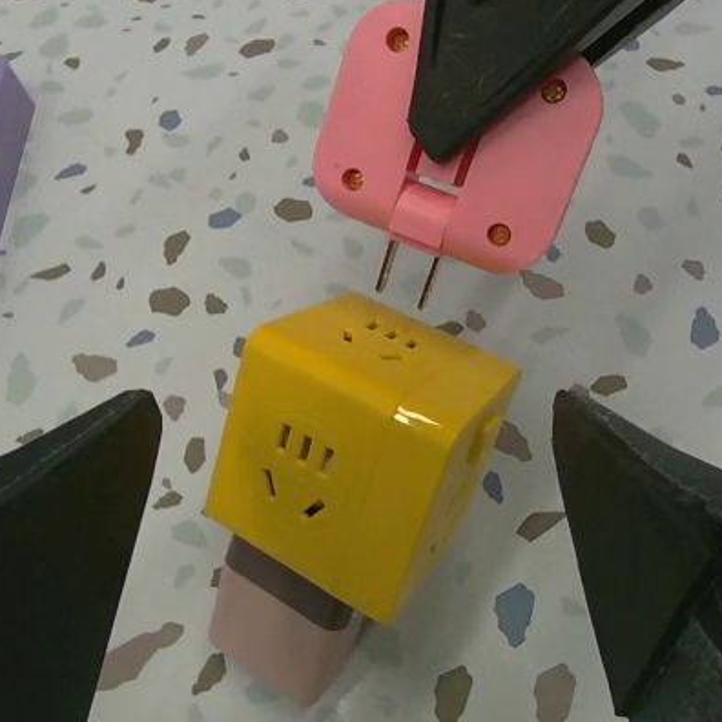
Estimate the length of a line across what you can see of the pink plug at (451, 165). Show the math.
Real size ≈ 6.4 cm
Edge pixels: (324, 121), (567, 206)
Apparent size = sqrt((567 - 324)^2 + (206 - 121)^2) = 257 px
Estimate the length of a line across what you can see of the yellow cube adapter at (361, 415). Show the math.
Real size ≈ 7.5 cm
Edge pixels: (293, 569), (406, 315)
Apparent size = sqrt((406 - 293)^2 + (569 - 315)^2) = 278 px
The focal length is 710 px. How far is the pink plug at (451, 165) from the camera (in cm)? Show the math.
Depth = focal length * real size / apparent size = 710 * 6.4 / 257 = 17.7 cm
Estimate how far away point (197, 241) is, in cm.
32.6
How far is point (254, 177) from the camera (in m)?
0.348
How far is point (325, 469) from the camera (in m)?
0.173
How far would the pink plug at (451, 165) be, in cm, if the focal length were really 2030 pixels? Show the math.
Depth = focal length * real size / apparent size = 2030 * 6.4 / 257 = 50.6 cm
